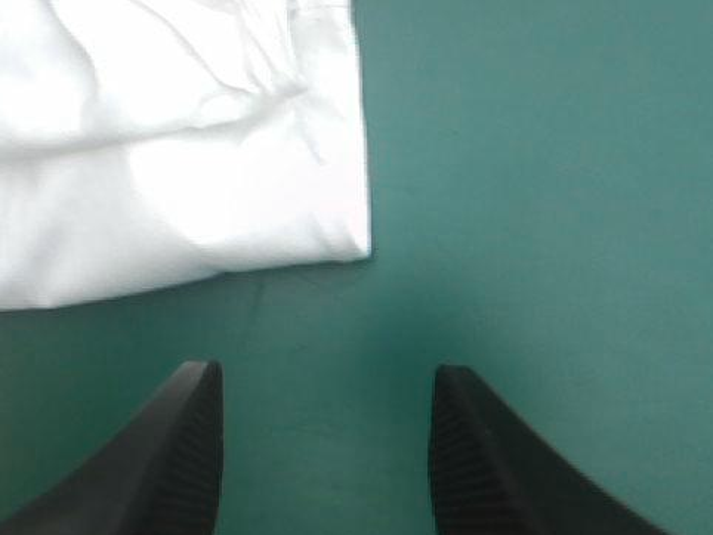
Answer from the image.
pixel [272, 46] or pixel [503, 495] nearer to camera
Answer: pixel [503, 495]
Tell me how far into the scene pixel [542, 299] sits, measured from the camera.
Answer: 27.0 cm
Report the depth value at pixel [185, 228].
Answer: 27.4 cm
If I drew a straight line from pixel [185, 228] to pixel [153, 281], how long would it be?
Answer: 2.4 cm
How much distance separates the camera from pixel [89, 158]?
Answer: 25.6 cm
